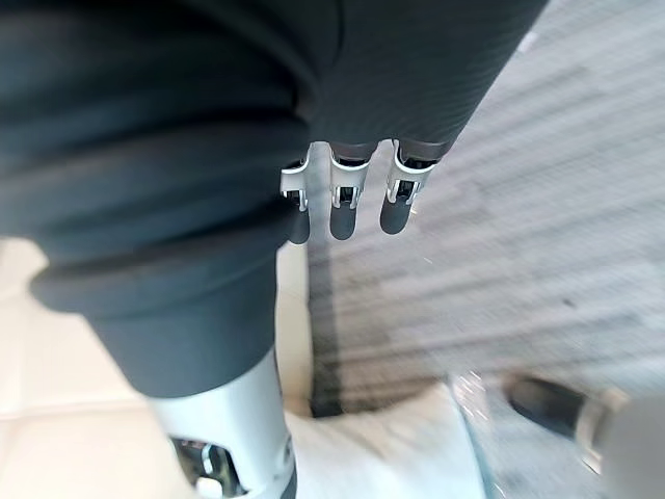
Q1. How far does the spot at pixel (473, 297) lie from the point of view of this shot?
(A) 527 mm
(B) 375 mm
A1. A

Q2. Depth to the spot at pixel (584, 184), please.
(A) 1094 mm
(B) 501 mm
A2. B

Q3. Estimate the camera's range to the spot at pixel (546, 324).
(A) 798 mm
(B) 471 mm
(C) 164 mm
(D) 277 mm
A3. B

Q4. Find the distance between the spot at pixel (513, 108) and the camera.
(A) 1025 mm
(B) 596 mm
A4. B

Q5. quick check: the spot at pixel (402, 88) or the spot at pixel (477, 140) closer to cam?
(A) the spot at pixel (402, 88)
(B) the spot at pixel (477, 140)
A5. A

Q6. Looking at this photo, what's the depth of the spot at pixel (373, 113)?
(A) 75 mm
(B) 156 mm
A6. A

